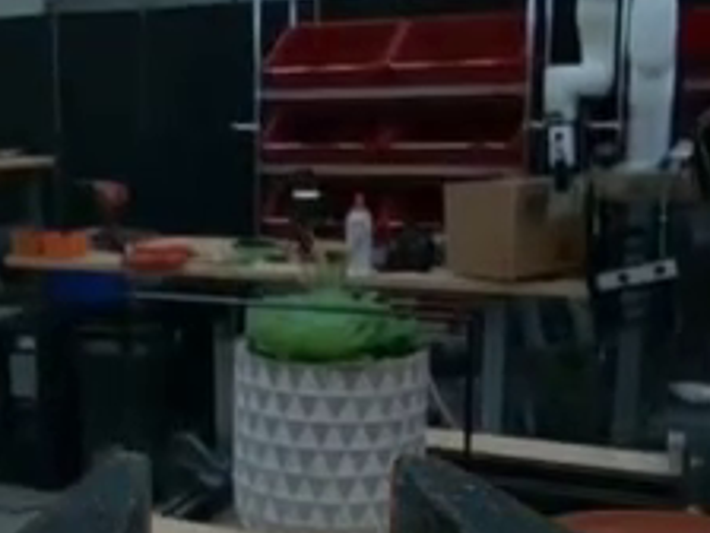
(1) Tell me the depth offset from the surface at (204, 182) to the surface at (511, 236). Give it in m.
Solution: -1.68m
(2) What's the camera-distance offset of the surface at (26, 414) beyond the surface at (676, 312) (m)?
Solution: 2.66m
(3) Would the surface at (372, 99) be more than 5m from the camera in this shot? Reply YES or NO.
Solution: NO
